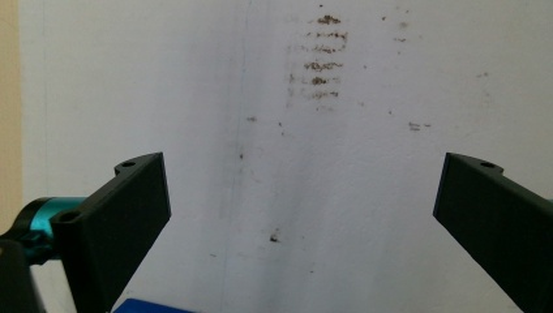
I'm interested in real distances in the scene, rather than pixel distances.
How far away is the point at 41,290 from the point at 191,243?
171 mm

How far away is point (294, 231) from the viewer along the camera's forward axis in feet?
0.781

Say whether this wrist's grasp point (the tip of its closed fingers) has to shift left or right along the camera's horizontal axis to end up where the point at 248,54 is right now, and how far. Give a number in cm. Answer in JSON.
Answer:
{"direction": "left", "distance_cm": 3.2}

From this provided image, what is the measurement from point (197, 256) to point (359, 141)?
172mm

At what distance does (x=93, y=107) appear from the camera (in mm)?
246

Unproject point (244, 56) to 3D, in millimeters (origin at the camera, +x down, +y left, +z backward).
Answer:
(-79, 25, -223)

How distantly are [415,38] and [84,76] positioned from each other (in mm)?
271

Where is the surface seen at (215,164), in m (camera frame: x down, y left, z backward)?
(0.007, 0.051, -0.238)

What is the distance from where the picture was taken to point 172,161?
0.243 meters

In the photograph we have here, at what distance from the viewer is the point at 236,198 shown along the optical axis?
0.240 meters

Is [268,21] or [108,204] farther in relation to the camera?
[268,21]

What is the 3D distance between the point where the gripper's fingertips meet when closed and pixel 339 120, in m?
0.119

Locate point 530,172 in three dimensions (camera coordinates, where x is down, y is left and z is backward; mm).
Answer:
(12, -188, -209)

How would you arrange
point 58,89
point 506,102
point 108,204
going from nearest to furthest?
point 108,204
point 506,102
point 58,89

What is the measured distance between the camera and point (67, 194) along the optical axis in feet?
0.859

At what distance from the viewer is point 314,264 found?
24.0cm

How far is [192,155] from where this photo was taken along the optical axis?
24.0 centimetres

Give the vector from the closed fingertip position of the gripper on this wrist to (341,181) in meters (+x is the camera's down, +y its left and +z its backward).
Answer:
(0.013, -0.042, -0.113)

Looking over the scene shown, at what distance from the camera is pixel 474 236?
0.083m

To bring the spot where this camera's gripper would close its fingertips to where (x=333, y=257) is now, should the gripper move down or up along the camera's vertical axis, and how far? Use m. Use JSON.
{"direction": "down", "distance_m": 0.077}

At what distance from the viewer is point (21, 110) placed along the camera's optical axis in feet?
0.838

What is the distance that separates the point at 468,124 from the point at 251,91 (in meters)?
0.166

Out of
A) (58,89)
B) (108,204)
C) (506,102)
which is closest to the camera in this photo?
(108,204)

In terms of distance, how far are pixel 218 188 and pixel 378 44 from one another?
0.170 m

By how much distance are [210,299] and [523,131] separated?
288mm

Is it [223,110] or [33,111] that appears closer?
[223,110]

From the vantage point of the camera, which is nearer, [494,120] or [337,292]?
[494,120]
